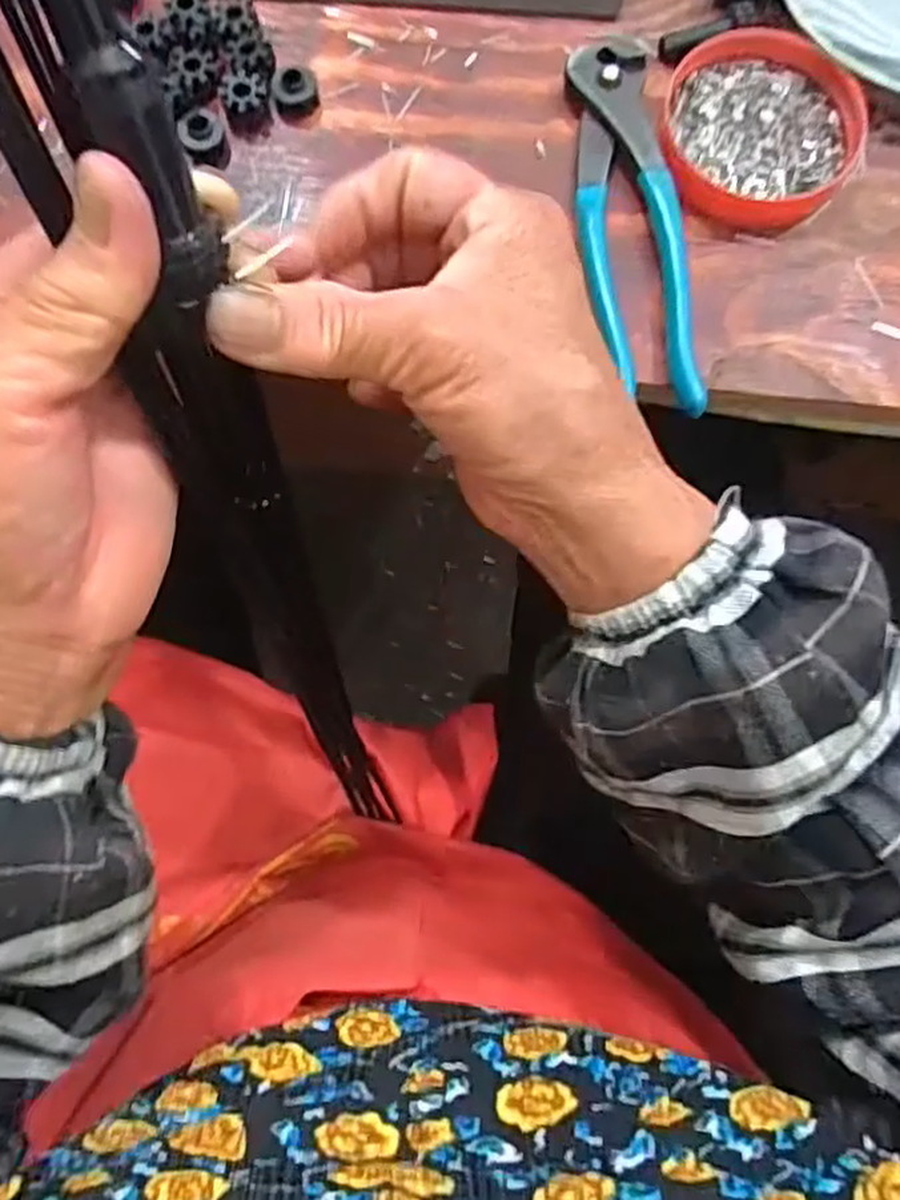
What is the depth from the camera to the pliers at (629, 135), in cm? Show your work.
Edges: (626, 36), (680, 410)
Actual size across the view ≈ 15.2 cm
Size in pixels = √((680 - 626)² + (410 - 36)²) = 378 px
Focal length ≈ 840 px
Depth = focal length · actual size / size in pixels = 840 · 15.2 / 378 = 33.8 cm
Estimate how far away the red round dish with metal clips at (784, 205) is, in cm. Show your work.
Edges: (764, 28), (764, 235)
Actual size across the view ≈ 8.5 cm
Size in pixels = 235 - 28 = 207 px
Depth = focal length · actual size / size in pixels = 840 · 8.5 / 207 = 34.5 cm
